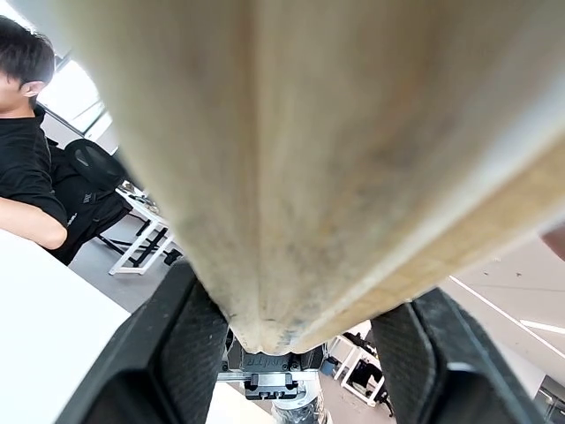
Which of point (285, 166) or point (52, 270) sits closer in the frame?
point (285, 166)

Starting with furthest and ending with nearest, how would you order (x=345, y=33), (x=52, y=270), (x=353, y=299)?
(x=52, y=270) > (x=353, y=299) > (x=345, y=33)

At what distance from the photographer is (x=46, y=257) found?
0.687 metres

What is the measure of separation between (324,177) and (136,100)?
28 millimetres

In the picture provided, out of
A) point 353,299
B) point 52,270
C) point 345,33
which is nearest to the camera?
point 345,33

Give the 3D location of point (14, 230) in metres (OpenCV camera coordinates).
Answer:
(-0.722, 0.004, 0.693)

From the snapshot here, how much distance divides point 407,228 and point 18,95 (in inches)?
45.54

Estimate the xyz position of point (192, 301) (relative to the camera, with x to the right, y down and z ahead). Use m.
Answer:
(-0.022, 0.017, 0.062)

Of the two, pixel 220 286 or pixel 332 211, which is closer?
pixel 332 211

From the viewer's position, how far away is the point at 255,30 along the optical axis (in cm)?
3.1

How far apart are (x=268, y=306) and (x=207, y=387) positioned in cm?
2.7

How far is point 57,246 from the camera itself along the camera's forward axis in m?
0.769

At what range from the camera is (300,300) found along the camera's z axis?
6.4 cm

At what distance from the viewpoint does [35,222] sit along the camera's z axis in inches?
28.53

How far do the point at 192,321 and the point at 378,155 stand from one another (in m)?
0.053

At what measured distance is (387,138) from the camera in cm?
3.7

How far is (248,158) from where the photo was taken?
0.039m

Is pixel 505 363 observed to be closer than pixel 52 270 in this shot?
Yes

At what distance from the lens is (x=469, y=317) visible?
0.059m

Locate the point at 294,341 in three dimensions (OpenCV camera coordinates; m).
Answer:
(0.001, 0.036, 0.086)

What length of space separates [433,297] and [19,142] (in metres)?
1.144

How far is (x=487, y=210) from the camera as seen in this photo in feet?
0.139
